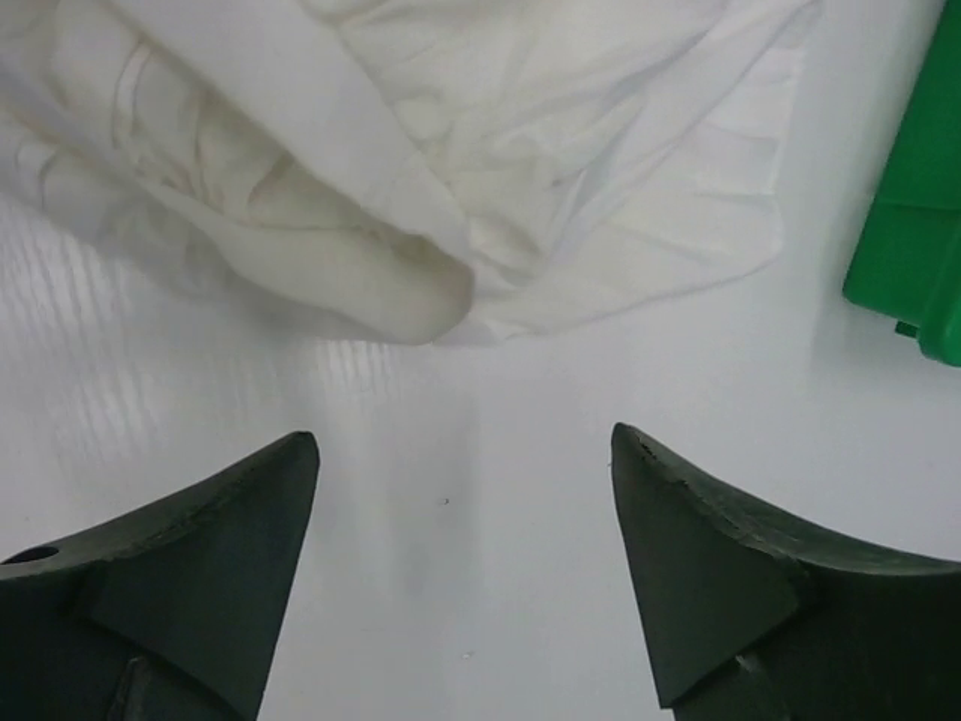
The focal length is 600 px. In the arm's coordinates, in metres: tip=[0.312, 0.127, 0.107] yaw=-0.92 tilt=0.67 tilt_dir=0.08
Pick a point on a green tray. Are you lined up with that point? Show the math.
Green tray: pixel (919, 227)
Spot straight below the gripper: (384, 354)
Offset right in the image ≈ 0.228 m
Offset up in the image ≈ 0.037 m
Image right, in the arm's axes = (cos(yaw), sin(yaw)) = (cos(-0.92), sin(-0.92)) = (0.606, -0.796)
Image up, in the arm's axes = (-sin(yaw), cos(yaw)) = (0.796, 0.606)
Move = offset right * image right + offset up * image up = 0.228 * (0.606, -0.796) + 0.037 * (0.796, 0.606) = (0.168, -0.159) m
Target = tip + move = (0.312, 0.127) + (0.168, -0.159) = (0.480, -0.032) m
Length of the move = sqrt(0.168^2 + (-0.159)^2) = 0.231 m
Lined up (within 0.02 m)? 0.231 >= 0.02, so no
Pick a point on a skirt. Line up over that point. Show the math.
Skirt: pixel (391, 271)
Spot straight below the gripper: (384, 354)
Offset right in the image ≈ 0.001 m
Offset up in the image ≈ 0.033 m
Image right, in the arm's axes = (cos(yaw), sin(yaw)) = (cos(-0.92), sin(-0.92)) = (0.606, -0.796)
Image up, in the arm's axes = (-sin(yaw), cos(yaw)) = (0.796, 0.606)
Move = offset right * image right + offset up * image up = 0.001 * (0.606, -0.796) + 0.033 * (0.796, 0.606) = (0.027, 0.019) m
Target = tip + move = (0.312, 0.127) + (0.027, 0.019) = (0.339, 0.146) m
Length of the move = sqrt(0.027^2 + 0.019^2) = 0.033 m
Lined up before the move (within 0.02 m)? 0.033 >= 0.02, so no
